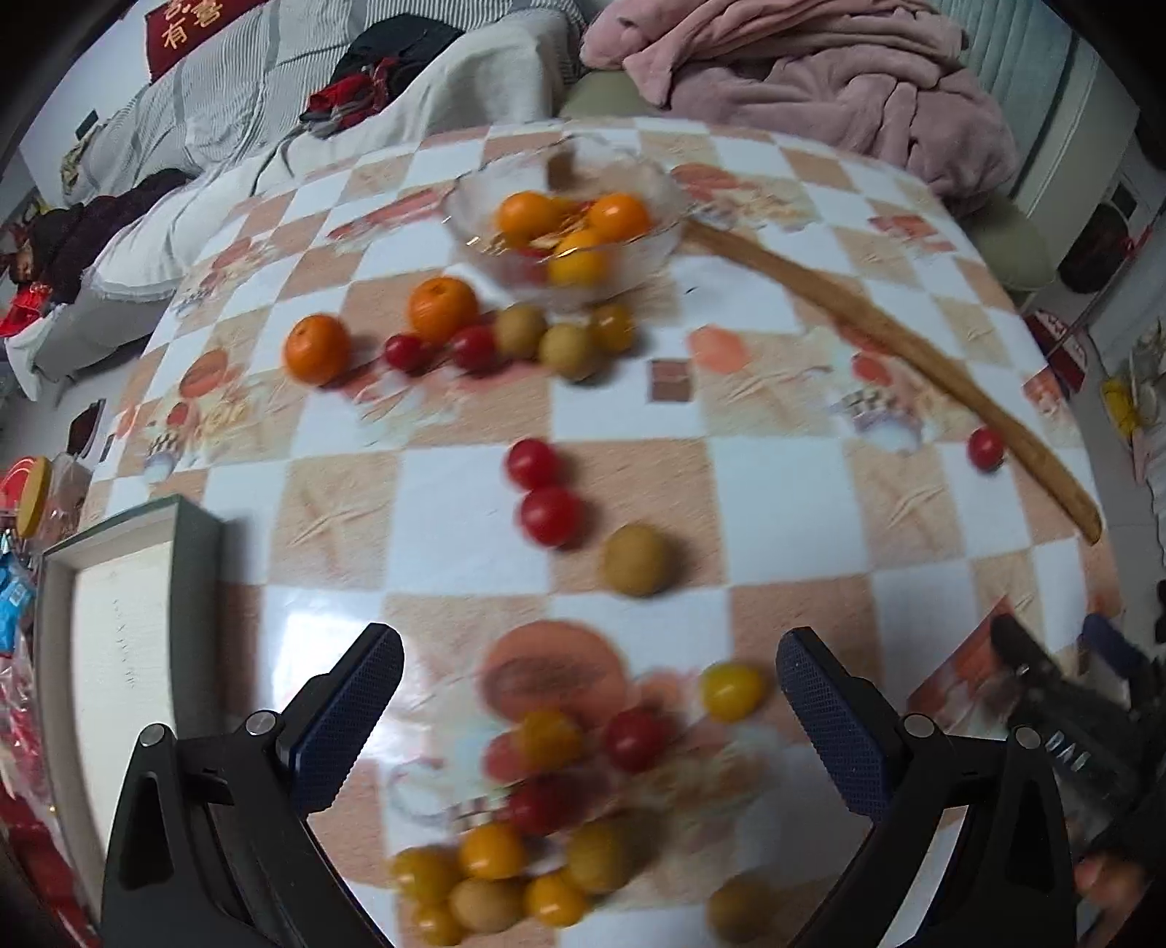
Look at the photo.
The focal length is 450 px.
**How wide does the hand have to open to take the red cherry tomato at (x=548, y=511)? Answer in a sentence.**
To grasp the red cherry tomato at (x=548, y=511), the gripper must open about 0.9 inches.

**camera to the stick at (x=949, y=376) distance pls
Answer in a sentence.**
In this image, the depth of the stick at (x=949, y=376) is roughly 7.5 inches.

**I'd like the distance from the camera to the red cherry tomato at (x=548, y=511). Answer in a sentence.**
The range from the camera to the red cherry tomato at (x=548, y=511) is 6.1 inches.

